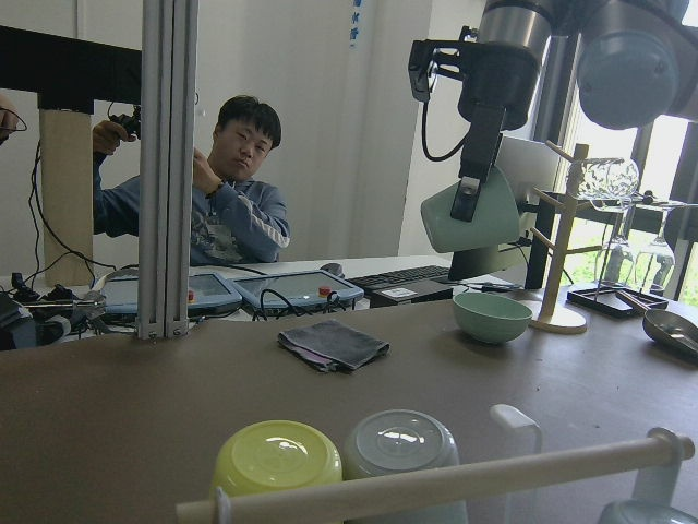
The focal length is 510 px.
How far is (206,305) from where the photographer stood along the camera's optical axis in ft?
3.591

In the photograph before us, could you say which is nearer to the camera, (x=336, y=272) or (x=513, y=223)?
(x=513, y=223)

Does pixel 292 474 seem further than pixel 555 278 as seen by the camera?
No

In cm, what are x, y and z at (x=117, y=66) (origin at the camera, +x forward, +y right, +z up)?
(113.3, -52.0, 44.5)

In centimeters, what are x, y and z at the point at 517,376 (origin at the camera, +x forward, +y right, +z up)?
(73.6, 24.4, -16.1)

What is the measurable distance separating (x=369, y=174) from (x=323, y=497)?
262.1cm

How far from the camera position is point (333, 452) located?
242 mm

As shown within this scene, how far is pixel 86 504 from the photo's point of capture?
0.402 meters

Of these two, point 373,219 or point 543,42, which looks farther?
point 373,219

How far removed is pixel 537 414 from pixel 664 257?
0.764 meters

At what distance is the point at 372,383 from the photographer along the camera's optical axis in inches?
26.08

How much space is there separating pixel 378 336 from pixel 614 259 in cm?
69.8

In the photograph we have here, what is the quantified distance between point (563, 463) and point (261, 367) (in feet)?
1.609

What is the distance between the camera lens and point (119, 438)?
0.489 meters

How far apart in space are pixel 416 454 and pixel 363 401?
377 millimetres

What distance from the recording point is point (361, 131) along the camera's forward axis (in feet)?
9.044

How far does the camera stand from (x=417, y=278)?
147.9 centimetres

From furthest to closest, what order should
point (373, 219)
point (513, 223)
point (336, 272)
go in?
point (373, 219) > point (336, 272) > point (513, 223)

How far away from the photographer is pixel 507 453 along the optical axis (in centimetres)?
54.1

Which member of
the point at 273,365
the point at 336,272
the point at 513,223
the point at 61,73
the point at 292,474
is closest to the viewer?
the point at 292,474

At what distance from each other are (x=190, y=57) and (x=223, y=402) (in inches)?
16.83

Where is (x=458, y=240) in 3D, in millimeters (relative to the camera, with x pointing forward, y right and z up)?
(485, 104, 23)

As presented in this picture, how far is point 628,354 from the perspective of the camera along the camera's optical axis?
0.873 metres
